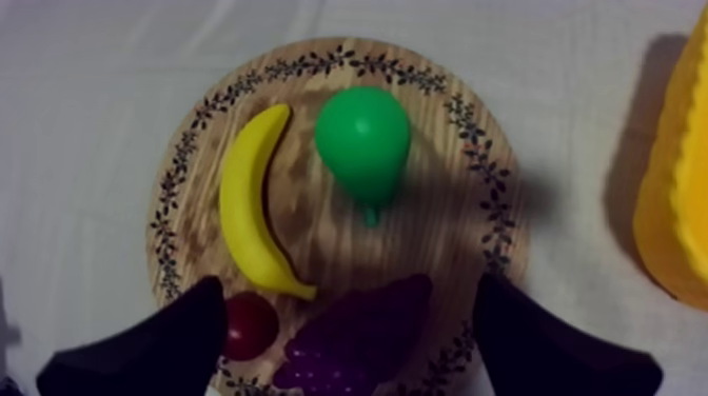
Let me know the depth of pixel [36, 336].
34.8 centimetres
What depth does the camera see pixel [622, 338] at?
24.4 centimetres
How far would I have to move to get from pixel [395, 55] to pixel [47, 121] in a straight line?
43.4 centimetres
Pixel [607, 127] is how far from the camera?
27.2 centimetres
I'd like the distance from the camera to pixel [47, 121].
39.6 centimetres
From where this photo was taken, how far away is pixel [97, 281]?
33.8 centimetres
